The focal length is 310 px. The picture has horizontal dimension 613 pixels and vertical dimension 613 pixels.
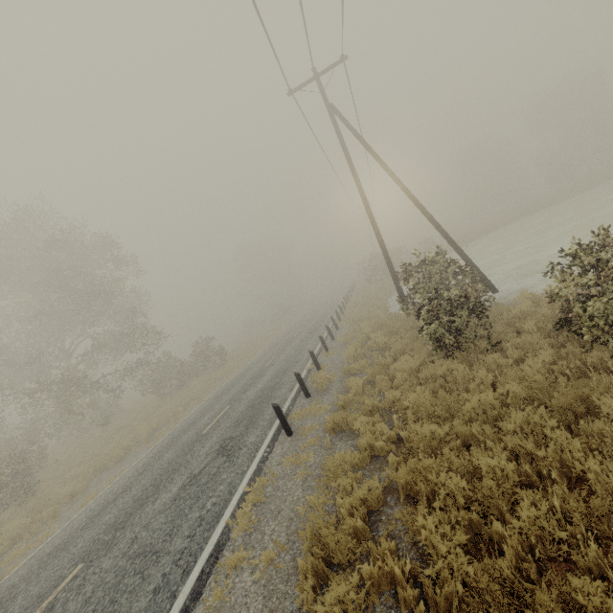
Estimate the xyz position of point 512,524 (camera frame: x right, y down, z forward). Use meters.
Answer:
(2.51, 2.65, 3.72)

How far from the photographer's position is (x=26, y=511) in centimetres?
1319

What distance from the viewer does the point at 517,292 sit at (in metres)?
12.4

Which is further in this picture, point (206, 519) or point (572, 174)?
point (572, 174)

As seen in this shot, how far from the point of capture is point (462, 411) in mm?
6070

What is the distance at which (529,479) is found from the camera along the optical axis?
4.03 m

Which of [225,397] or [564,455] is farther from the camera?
[225,397]

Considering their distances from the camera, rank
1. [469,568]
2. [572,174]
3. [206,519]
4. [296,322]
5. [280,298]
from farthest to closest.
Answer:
[280,298] → [572,174] → [296,322] → [206,519] → [469,568]

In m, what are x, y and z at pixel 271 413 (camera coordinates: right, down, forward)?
(-1.23, 3.75, 10.75)

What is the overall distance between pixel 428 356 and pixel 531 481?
17.4ft

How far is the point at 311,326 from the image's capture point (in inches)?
1062

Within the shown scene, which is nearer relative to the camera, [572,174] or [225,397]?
[225,397]

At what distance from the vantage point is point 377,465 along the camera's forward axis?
5895mm

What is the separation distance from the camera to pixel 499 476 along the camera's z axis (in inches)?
168

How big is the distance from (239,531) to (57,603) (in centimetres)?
375

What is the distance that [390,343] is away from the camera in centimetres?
1221

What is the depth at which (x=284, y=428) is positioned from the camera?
8.74 metres

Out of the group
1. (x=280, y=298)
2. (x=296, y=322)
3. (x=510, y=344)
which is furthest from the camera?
(x=280, y=298)

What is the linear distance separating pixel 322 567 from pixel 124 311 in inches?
1194

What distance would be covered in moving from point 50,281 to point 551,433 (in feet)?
85.1

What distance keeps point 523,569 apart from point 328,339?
1611cm
